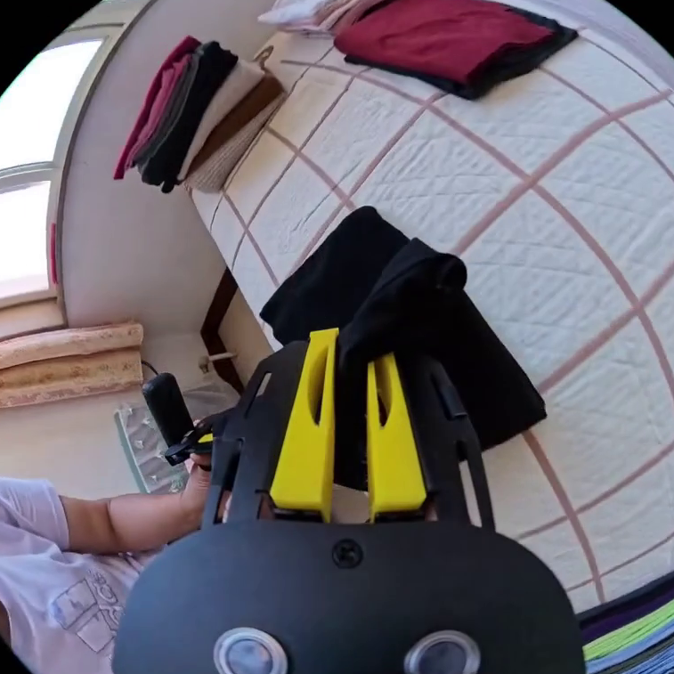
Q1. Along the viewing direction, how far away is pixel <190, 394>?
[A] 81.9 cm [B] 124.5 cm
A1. [B]

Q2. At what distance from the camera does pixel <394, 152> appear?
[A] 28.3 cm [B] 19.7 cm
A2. [A]

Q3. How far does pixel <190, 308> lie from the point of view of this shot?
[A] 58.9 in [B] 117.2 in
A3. [A]

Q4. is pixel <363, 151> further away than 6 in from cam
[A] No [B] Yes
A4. [B]

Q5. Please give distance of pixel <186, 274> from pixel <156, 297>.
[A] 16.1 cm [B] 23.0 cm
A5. [B]

